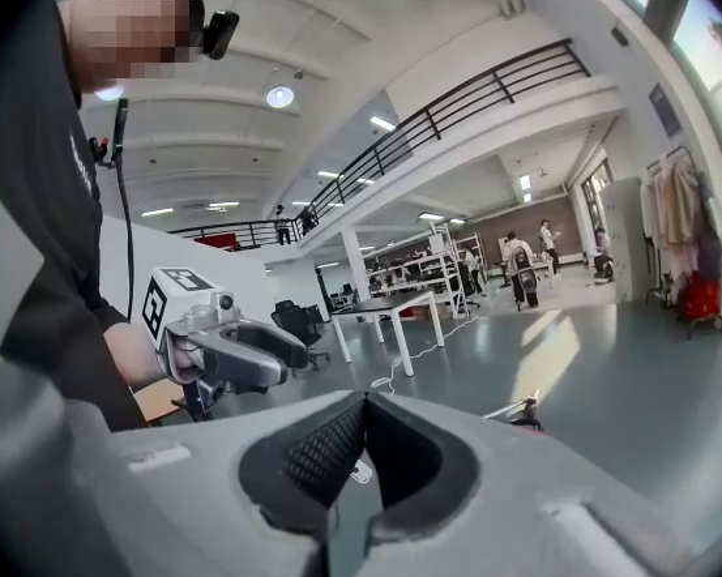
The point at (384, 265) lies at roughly 4.0 metres from the camera.
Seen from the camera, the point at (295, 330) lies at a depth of 2.9 metres.
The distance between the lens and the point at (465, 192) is 4.2 metres.
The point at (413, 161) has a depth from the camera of 2.7 metres.
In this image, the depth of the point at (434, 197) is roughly 4.3 metres.
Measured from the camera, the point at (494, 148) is 1.9 metres away.
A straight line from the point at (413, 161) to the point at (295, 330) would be 3.2 metres long.
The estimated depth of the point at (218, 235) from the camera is 4.5 metres.
